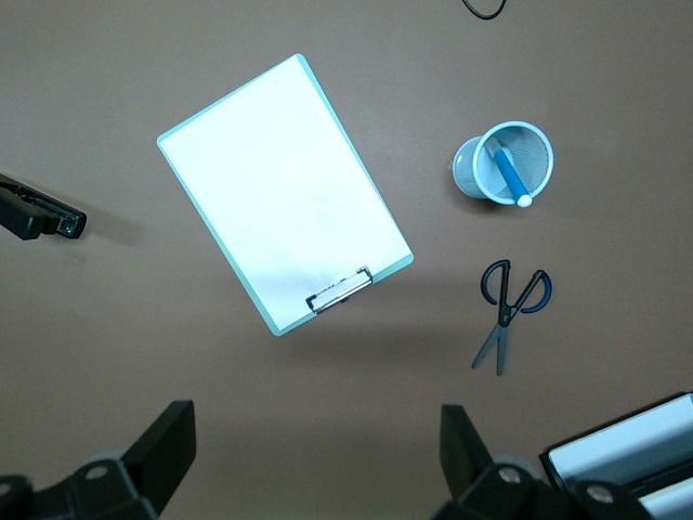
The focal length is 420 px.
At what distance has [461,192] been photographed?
0.556m

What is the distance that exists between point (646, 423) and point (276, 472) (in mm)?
529

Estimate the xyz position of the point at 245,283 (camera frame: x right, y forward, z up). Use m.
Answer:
(-0.142, 0.572, -0.029)

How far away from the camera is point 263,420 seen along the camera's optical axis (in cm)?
60.0

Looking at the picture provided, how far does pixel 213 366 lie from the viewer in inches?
23.21

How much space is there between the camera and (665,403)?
58.3cm

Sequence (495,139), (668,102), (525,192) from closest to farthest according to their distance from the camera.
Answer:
(525,192), (495,139), (668,102)

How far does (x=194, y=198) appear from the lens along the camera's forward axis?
1.828ft

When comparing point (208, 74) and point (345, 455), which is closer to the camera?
point (208, 74)

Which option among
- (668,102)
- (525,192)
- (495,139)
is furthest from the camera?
(668,102)

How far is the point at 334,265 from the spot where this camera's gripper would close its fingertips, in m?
0.408

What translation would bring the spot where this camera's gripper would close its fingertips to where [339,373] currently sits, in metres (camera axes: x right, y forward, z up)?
(-0.003, 0.427, -0.097)

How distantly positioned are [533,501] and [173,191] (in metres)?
0.557

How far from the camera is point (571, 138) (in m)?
0.546

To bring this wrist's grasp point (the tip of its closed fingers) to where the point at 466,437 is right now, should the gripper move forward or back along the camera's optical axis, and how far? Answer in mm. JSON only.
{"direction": "back", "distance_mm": 40}

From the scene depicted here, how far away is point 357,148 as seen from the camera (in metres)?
0.549

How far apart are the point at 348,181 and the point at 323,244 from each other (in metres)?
0.090

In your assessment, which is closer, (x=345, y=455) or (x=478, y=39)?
(x=478, y=39)

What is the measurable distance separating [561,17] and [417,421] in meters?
0.571

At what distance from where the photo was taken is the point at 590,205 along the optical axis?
0.558 metres

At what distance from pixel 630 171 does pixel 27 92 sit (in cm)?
79.8

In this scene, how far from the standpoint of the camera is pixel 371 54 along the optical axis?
534 millimetres

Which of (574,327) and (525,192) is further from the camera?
(574,327)

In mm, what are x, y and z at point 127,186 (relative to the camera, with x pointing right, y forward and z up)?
(-296, 556, 100)

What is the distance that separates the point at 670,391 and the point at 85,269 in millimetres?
839

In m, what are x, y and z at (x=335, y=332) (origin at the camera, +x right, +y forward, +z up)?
(-0.020, 0.582, -0.097)

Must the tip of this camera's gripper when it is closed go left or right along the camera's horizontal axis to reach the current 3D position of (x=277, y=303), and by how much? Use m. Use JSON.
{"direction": "left", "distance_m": 0.087}
